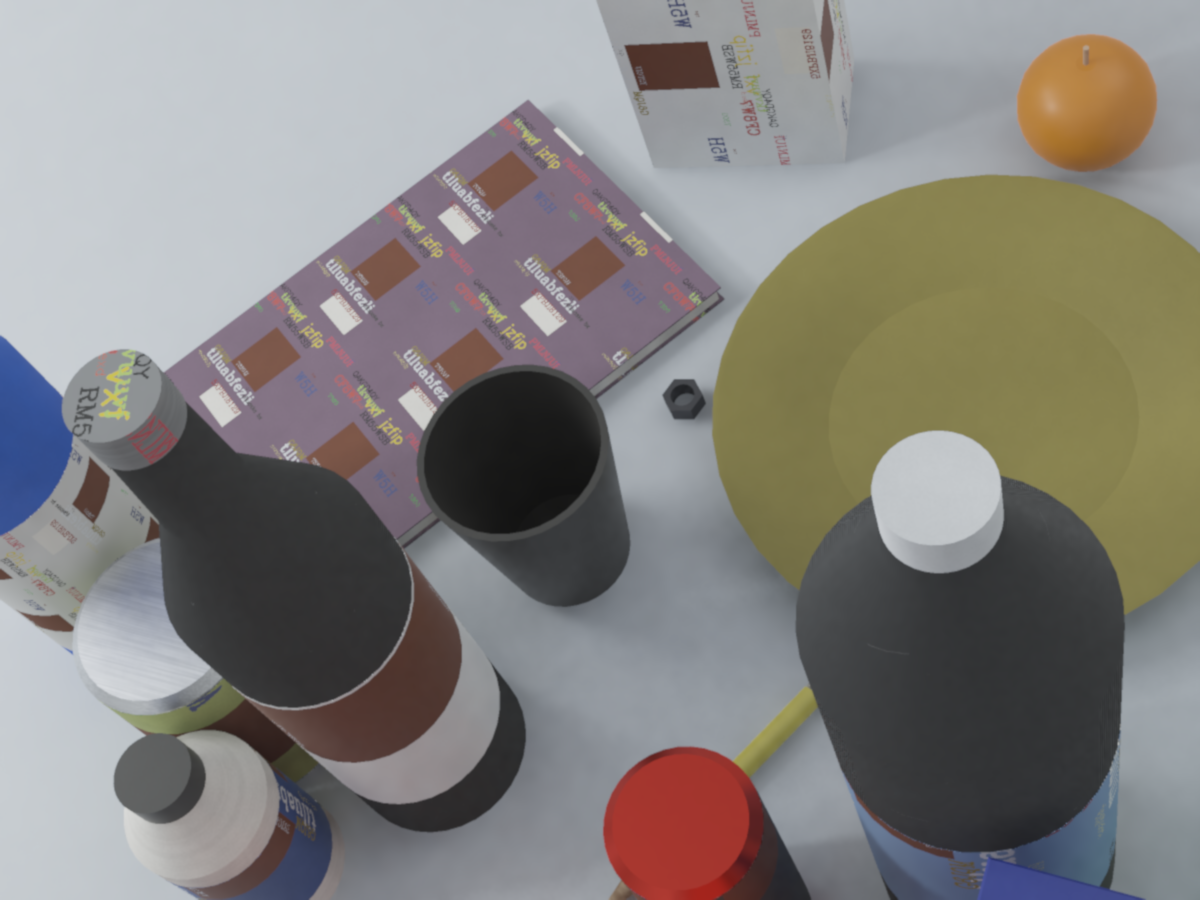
(1) What distance is point (x=980, y=529) from the camera at, in millimetres? Roughly is fine. Return JSON.
Solution: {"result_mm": 425}
(2) Assess if the cup located at (x=527, y=477) is at a larger distance from the camera than the bottle located at (x=225, y=820). Return JSON.
Solution: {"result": true}
(3) How far away from the viewer does the plate located at (x=980, y=353) sit, in millimetres? Roughly is fine. Return JSON.
Solution: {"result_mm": 794}
(4) Measure how far the plate located at (x=980, y=353) and the nut located at (x=679, y=390) are from each other. Answer in millimetres. Roughly is fine. Return JSON.
Solution: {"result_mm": 132}
(5) Is the nut located at (x=679, y=390) less than 1200 millimeters away from where the picture was taken? Return JSON.
Solution: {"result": true}
(6) Estimate the camera's range to point (x=777, y=42). Answer in millimetres. Roughly is fine. Return JSON.
Solution: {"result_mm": 790}
